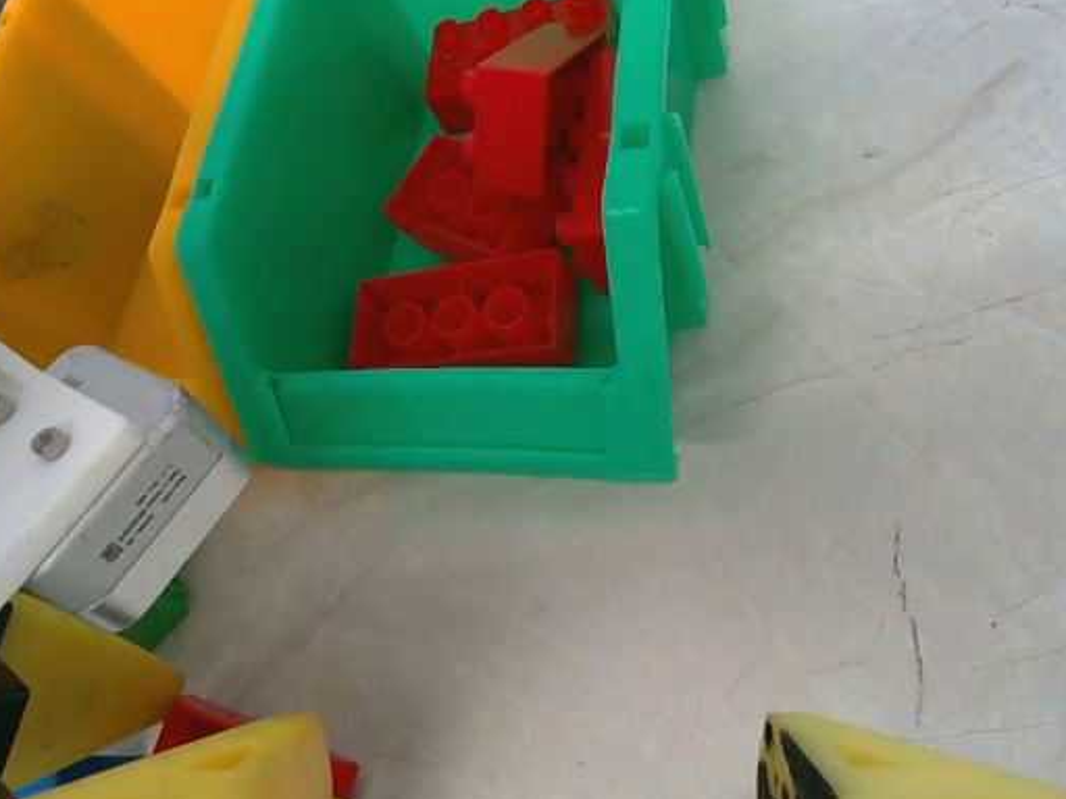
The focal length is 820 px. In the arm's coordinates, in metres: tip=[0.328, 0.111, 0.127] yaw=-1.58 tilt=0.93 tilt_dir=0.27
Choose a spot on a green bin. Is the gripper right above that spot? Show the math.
Green bin: pixel (434, 417)
Going straight down, the gripper lands at: (710, 782)
Gap right in the image ≈ -0.055 m
Gap up in the image ≈ 0.085 m
Image right, in the arm's axes = (cos(yaw), sin(yaw)) = (cos(-1.58), sin(-1.58)) = (-0.009, -1.000)
Image up, in the arm's axes = (-sin(yaw), cos(yaw)) = (1.000, -0.009)
Move = gap right × image right + gap up × image up = -0.055 × (-0.009, -1.000) + 0.085 × (1.000, -0.009) = (0.085, 0.054) m
Target = tip + move = (0.328, 0.111) + (0.085, 0.054) = (0.413, 0.165) m
Length of the move = √(0.085² + 0.054²) = 0.101 m
Lined up (within 0.02 m)? 0.101 ≥ 0.02, so no
